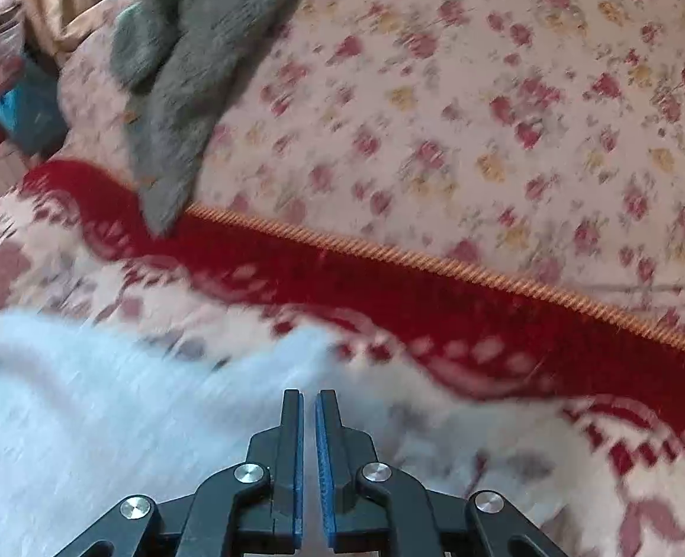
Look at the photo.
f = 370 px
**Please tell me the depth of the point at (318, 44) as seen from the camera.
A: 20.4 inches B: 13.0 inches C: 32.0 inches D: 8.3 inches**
B

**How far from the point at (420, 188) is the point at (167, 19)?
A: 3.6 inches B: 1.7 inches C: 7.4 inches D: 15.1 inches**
D

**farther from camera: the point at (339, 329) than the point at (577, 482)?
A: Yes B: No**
A

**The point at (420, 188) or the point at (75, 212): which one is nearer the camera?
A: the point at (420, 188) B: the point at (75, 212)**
A

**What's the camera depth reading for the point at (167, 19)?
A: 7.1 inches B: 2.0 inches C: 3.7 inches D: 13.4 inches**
D

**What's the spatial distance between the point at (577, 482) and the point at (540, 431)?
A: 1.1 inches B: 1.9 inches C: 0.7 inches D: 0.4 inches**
B

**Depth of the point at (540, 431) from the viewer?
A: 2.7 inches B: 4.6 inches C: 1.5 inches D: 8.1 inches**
D

